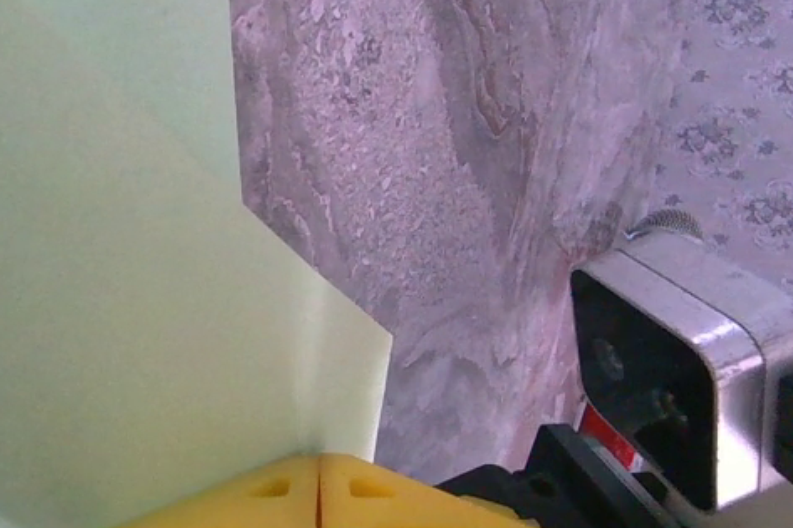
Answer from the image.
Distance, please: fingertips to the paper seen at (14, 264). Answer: 5.3 centimeters.
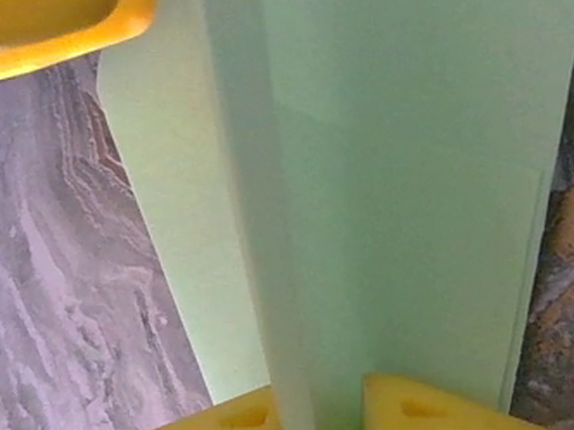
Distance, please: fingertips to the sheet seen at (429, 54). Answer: 5.1 centimeters.
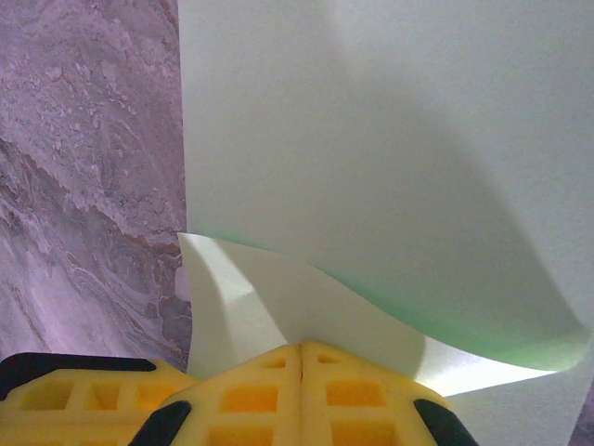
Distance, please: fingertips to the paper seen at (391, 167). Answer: 5.5 centimeters.
